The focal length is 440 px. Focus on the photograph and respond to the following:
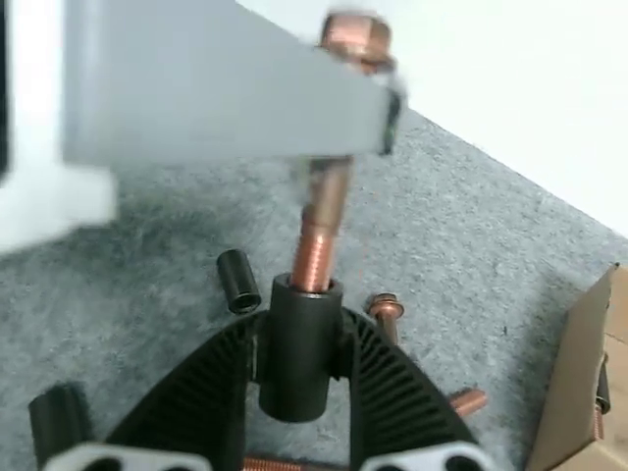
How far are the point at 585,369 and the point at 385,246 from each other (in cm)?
13.8

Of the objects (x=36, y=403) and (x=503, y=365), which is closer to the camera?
(x=36, y=403)

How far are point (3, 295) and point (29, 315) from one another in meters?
0.018

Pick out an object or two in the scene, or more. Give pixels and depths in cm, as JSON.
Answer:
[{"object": "clamped sleeve", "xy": [296, 351], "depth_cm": 11.4}, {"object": "bolt", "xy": [324, 229], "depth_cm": 11.3}]

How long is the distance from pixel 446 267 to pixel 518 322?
0.188 ft

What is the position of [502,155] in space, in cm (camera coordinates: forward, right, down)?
(45.5, 18.2, -8.3)

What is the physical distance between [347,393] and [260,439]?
0.158 feet

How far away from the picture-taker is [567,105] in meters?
0.400

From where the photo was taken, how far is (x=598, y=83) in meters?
0.379

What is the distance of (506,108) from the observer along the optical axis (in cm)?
43.5

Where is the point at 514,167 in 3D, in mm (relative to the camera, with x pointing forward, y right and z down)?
(452, 192, -70)

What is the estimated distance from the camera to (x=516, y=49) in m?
0.408

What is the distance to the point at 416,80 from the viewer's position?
48.3cm

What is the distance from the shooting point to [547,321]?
0.299m

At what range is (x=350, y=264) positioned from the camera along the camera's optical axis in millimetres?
288

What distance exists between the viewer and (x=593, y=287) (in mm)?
291

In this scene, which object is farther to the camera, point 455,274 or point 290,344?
point 455,274
